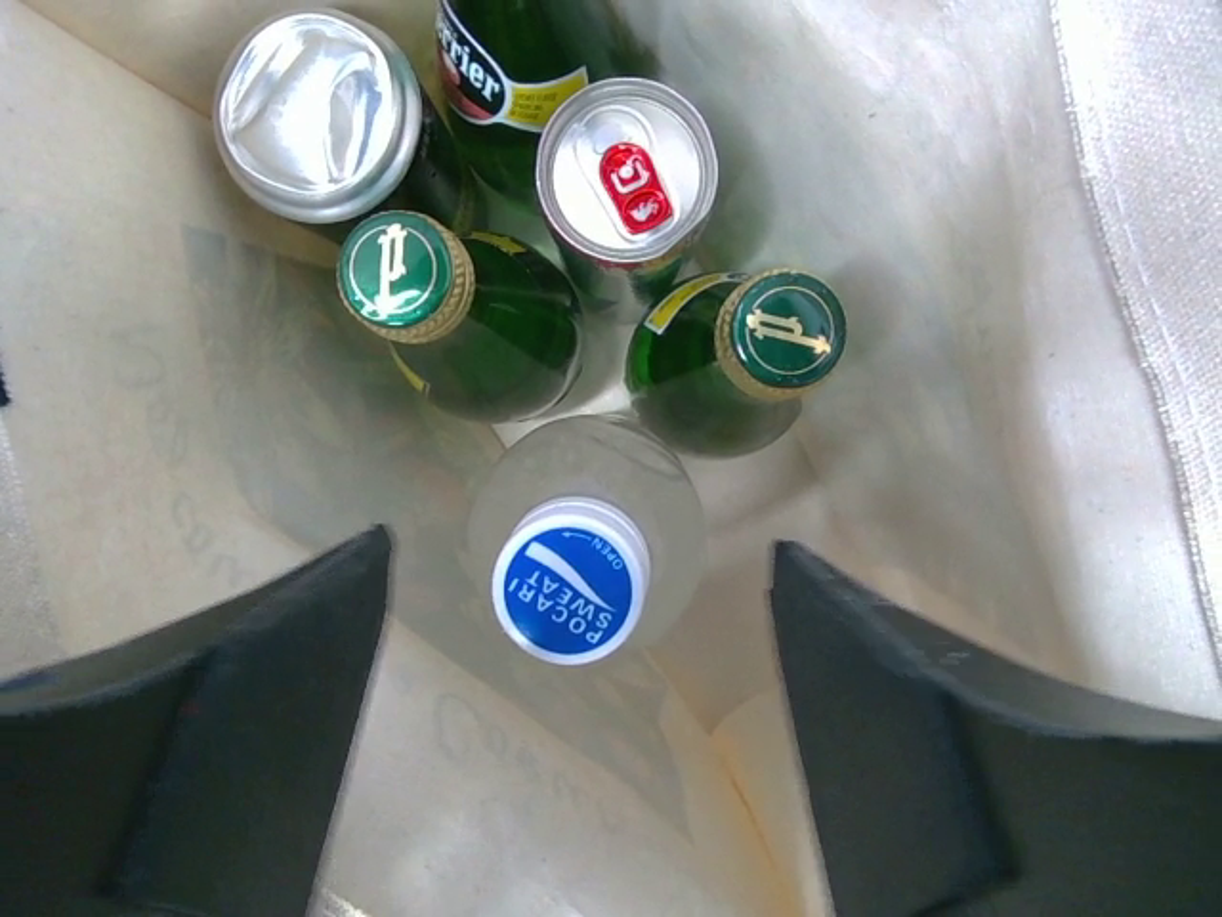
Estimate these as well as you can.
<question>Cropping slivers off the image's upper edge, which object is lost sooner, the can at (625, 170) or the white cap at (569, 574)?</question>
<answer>the can</answer>
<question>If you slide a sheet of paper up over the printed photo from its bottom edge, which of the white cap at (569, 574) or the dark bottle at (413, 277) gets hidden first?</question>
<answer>the white cap</answer>
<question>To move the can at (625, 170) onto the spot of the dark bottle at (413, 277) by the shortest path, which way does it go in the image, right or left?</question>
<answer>left</answer>
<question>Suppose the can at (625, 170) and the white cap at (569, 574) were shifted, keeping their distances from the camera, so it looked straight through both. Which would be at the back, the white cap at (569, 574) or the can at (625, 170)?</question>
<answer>the can</answer>
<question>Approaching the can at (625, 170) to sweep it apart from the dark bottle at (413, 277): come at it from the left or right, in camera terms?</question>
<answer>left</answer>
